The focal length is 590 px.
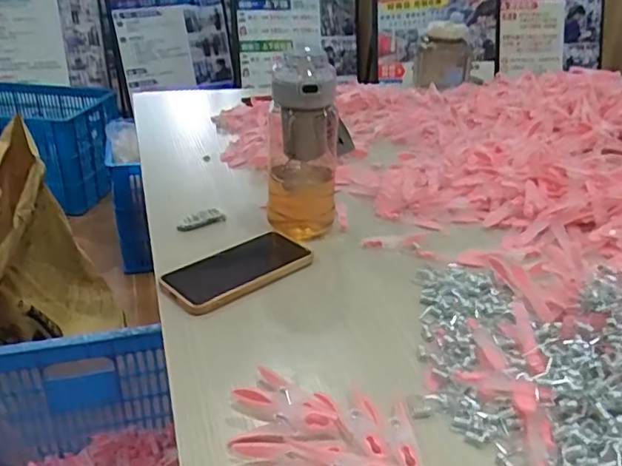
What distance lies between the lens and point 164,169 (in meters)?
0.934

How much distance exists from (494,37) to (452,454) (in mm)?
2513

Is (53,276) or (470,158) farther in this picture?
(53,276)

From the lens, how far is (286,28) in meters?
2.667

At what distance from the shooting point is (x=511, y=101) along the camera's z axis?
1075 millimetres

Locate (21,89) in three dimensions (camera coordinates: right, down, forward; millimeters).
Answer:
(-1189, -588, 2407)

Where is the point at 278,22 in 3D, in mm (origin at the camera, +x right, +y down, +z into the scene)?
(-142, -909, 2532)

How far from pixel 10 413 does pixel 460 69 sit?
1.106 metres

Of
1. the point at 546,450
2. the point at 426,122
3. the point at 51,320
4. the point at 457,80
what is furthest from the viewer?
the point at 51,320

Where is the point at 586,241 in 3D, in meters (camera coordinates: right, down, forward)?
(0.322, 0.010, 0.687)

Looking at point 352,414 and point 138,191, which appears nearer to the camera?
point 352,414

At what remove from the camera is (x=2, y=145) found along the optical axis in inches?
48.11

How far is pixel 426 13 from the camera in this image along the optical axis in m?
2.577

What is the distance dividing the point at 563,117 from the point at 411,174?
36.9 centimetres

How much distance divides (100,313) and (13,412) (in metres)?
0.461

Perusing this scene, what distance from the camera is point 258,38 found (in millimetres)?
2540

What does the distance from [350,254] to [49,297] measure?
98.8 cm

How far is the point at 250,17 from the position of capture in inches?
100.61

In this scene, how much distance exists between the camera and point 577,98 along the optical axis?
104.3 cm

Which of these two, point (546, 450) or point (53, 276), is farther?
point (53, 276)

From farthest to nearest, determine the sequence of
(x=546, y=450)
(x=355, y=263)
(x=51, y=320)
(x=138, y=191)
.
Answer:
(x=138, y=191) → (x=51, y=320) → (x=355, y=263) → (x=546, y=450)

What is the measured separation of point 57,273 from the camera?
4.624ft

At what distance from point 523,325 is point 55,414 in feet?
2.941
